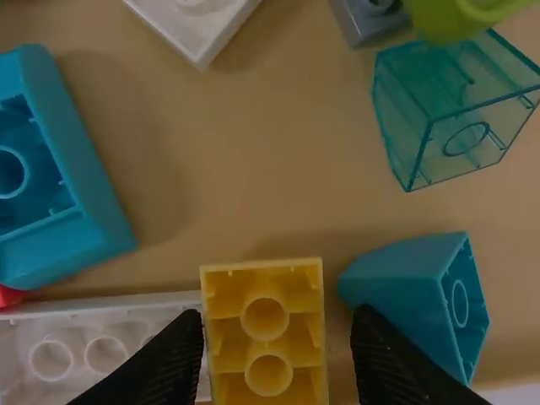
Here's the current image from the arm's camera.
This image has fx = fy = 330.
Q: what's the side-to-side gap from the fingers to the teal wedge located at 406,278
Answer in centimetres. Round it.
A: Around 3 centimetres right.
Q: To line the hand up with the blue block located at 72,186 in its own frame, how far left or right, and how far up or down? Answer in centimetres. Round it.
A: Move 5 centimetres left and 4 centimetres up.
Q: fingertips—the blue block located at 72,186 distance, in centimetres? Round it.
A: About 7 centimetres.
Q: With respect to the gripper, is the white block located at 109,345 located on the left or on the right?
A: Pretty sure it's left.
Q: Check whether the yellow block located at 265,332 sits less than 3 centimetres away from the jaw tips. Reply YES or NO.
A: YES.
